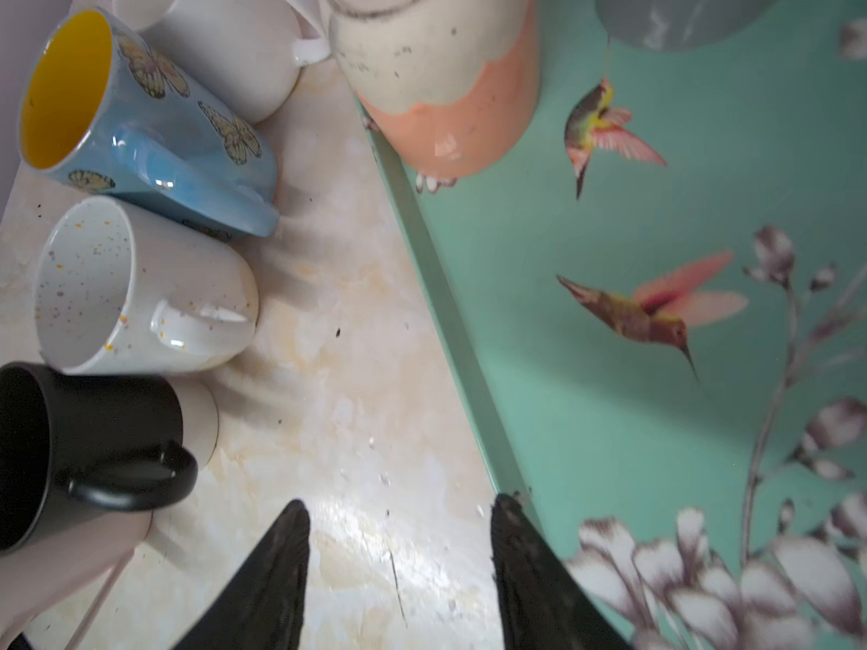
<question>If a loop walks image rows from top to bottom, which of the white mug at (146, 299) or the blue butterfly mug at (124, 129) does it hit first?</question>
<answer>the blue butterfly mug</answer>
<question>After a left-right mirror of this image, would the part of the tray at (789, 138) sit in the left or right half?</question>
<answer>left</answer>
